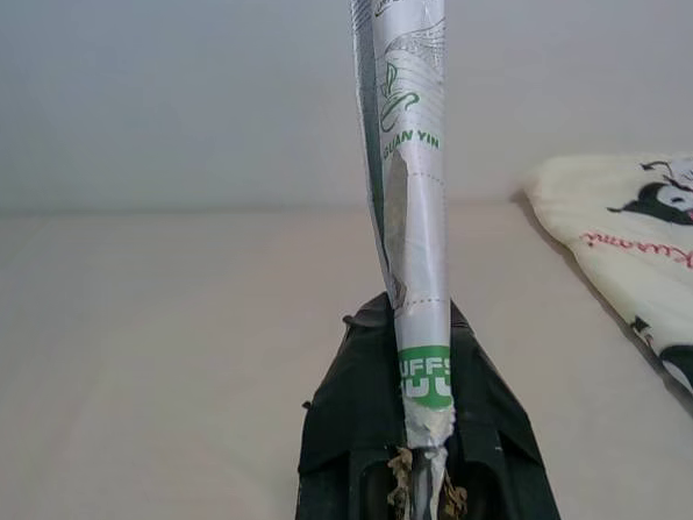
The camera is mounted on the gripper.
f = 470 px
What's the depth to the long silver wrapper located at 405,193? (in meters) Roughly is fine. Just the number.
0.08
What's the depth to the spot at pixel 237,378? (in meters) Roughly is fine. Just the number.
0.53
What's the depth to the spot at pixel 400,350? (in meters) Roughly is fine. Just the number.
0.07
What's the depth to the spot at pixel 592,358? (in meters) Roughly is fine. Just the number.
0.52
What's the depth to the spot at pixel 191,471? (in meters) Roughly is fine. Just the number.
0.44
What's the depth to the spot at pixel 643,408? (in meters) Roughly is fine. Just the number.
0.46
